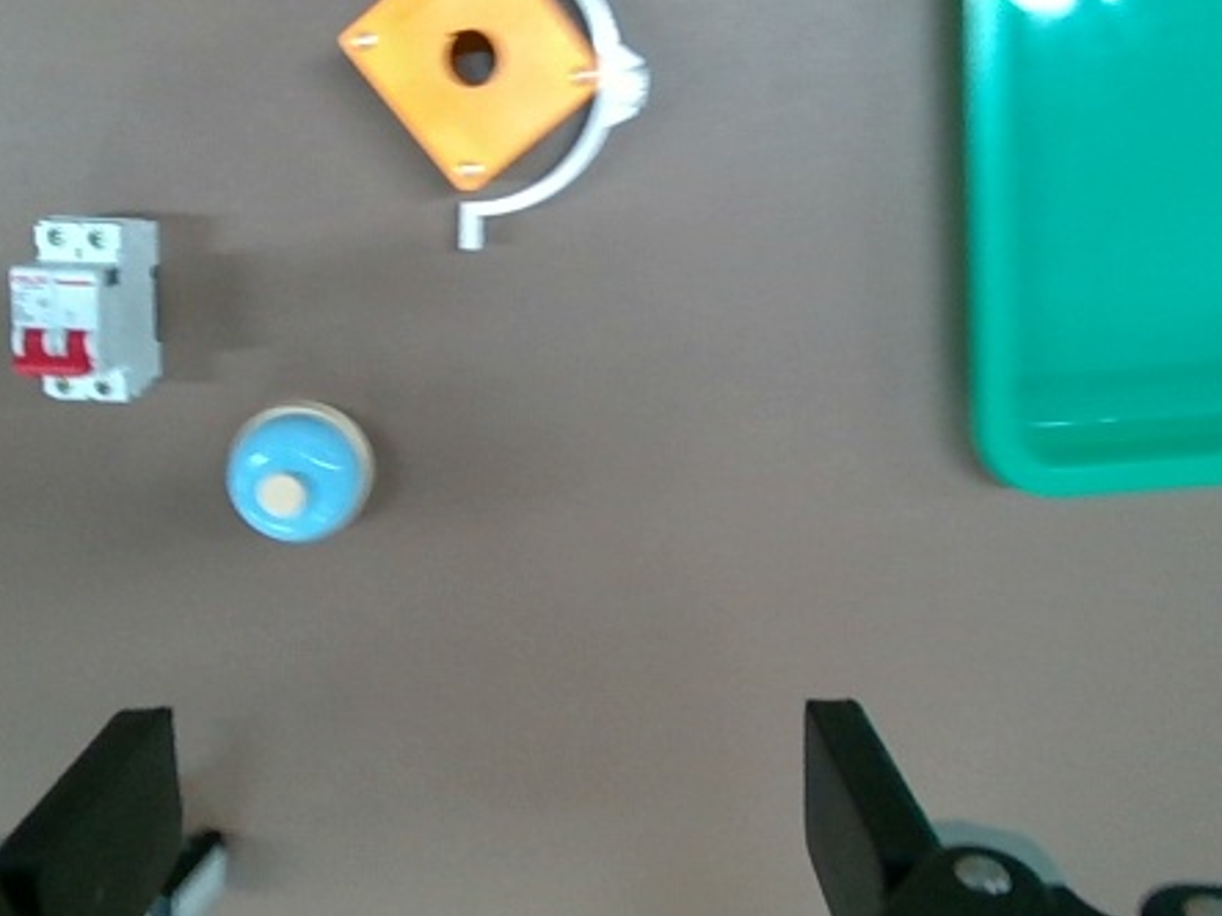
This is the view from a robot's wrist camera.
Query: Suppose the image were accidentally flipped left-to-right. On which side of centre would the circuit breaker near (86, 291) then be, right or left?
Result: right
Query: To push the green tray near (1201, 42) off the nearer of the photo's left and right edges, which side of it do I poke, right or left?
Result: left
